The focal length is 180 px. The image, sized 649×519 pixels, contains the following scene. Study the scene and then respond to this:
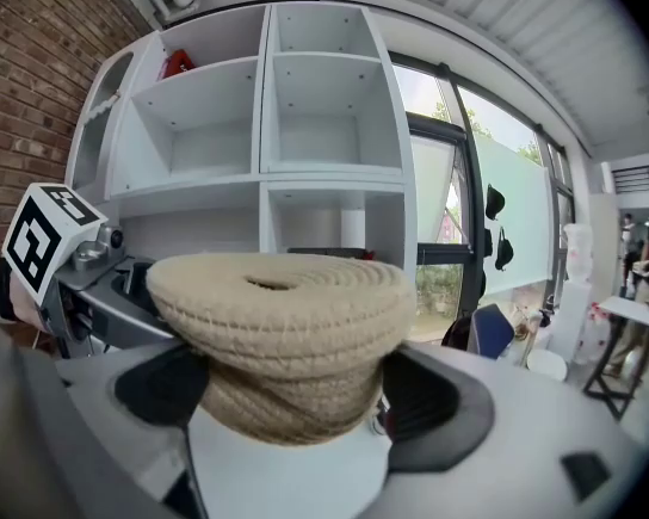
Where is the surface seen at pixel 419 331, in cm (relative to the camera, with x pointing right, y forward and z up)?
(69.9, 122.3, -51.9)

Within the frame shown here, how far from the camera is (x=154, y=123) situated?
0.338 metres

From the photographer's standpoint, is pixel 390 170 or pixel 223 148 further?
pixel 223 148

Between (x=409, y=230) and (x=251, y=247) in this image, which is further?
(x=251, y=247)

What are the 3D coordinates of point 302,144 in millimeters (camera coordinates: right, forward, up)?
(-65, 529, 378)

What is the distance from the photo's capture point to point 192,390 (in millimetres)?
56

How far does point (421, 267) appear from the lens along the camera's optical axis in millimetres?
1153

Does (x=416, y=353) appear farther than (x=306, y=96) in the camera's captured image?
No

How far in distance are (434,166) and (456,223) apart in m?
0.421

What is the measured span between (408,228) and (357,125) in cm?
43.4

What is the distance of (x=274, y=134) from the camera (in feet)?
1.149

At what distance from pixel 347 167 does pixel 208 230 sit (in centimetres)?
56.5

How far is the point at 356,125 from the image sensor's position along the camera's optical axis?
1.743 ft

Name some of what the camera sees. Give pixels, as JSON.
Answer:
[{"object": "round woven tissue holder", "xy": [280, 306]}]

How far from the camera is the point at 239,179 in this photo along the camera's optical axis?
0.291 meters

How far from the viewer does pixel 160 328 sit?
8.4cm

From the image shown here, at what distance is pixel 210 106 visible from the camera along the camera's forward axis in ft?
1.255

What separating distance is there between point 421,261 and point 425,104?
1183 millimetres
